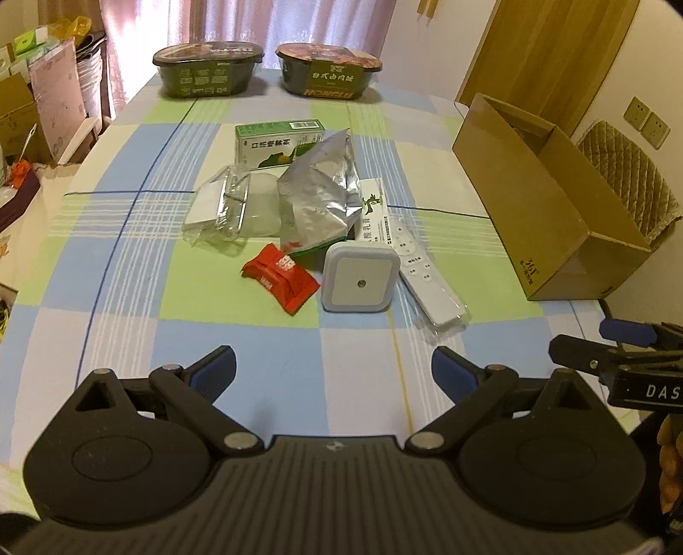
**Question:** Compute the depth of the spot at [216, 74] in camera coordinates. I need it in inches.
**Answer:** 18.0 inches

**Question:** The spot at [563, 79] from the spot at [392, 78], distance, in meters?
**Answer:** 0.728 meters

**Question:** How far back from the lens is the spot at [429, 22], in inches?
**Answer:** 31.9 inches

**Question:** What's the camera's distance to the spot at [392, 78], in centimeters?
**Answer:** 116.5 centimeters

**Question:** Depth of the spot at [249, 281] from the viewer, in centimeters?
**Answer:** 30.0 centimeters

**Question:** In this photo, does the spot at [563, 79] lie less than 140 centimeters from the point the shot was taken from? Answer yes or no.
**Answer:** yes

